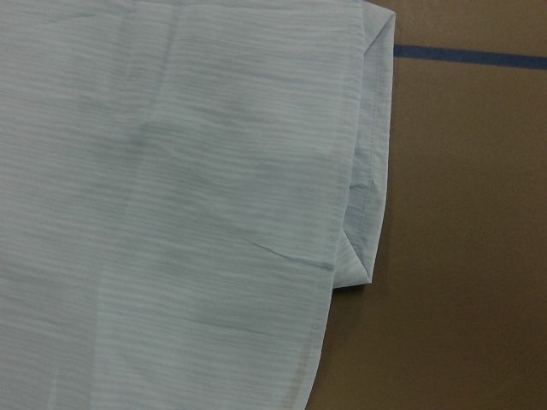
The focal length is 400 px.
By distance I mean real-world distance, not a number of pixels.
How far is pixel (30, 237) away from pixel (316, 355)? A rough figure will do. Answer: I'd say 22 centimeters.
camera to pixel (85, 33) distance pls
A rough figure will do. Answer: Pixel (85, 33) sits about 30 centimeters away.
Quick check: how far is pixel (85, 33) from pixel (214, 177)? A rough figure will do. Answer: My estimate is 15 centimeters.
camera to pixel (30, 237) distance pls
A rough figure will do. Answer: It's about 28 centimeters away.
